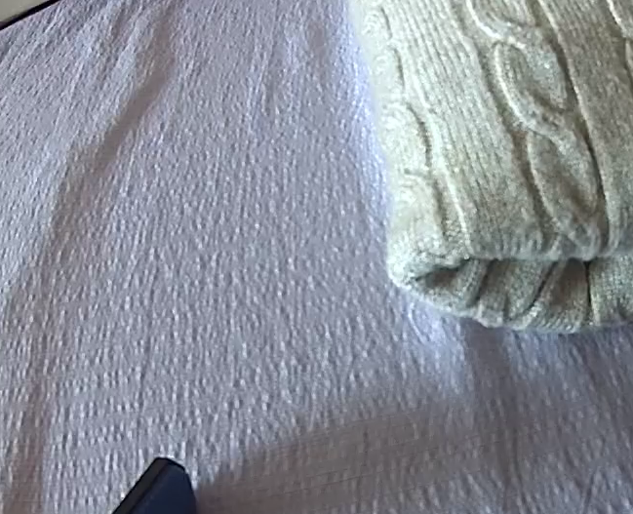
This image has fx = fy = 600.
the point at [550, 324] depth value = 113 mm
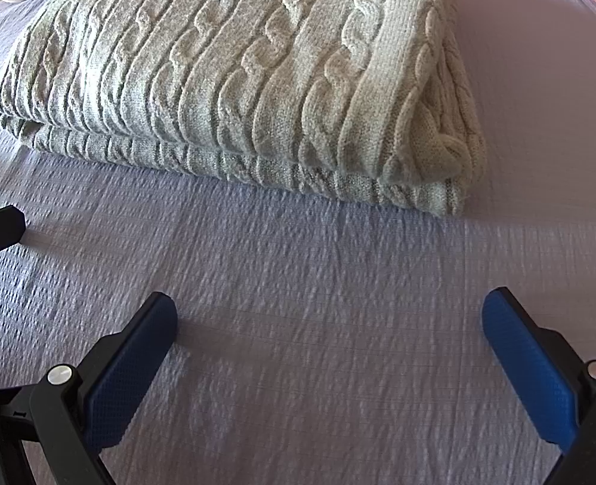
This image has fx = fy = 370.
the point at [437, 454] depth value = 104 mm
